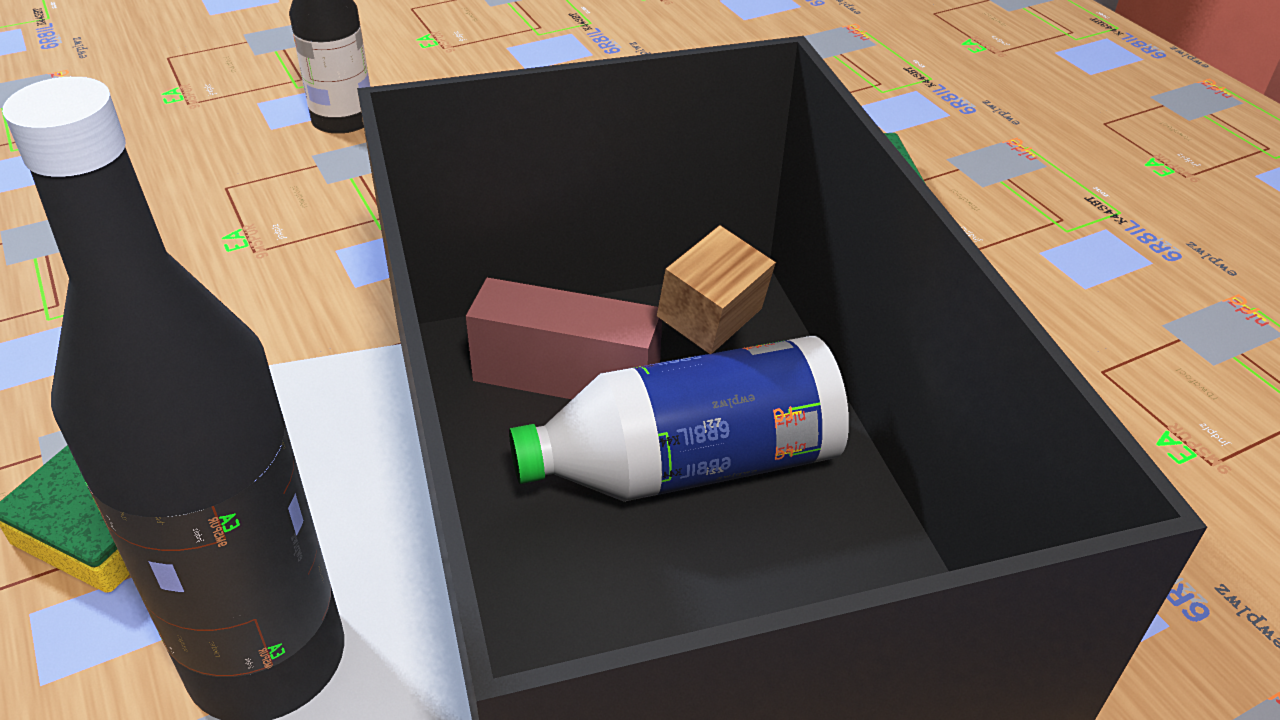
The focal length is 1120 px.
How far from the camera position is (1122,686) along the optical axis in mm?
539

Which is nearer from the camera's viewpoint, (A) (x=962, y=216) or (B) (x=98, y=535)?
(B) (x=98, y=535)

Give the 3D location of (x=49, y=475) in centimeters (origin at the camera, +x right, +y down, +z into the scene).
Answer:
(-31.0, 6.1, 58.5)

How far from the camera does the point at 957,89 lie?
3.142 feet

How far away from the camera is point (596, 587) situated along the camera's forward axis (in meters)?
0.571

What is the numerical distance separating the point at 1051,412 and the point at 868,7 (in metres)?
0.705

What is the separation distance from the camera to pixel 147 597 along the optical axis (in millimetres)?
458

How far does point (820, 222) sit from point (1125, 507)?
288mm

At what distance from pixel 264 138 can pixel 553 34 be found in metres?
0.284

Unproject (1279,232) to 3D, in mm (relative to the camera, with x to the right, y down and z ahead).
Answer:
(467, -93, 814)

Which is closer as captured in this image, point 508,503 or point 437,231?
point 508,503

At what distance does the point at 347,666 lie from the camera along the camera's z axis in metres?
0.538

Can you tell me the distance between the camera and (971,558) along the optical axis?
0.556 meters

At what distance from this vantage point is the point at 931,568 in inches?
22.98

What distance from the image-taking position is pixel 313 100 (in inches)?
34.29

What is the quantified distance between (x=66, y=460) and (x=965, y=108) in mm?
721

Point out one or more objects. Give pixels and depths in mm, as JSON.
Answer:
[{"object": "bottle", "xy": [176, 427], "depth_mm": 389}]

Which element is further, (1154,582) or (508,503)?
(508,503)
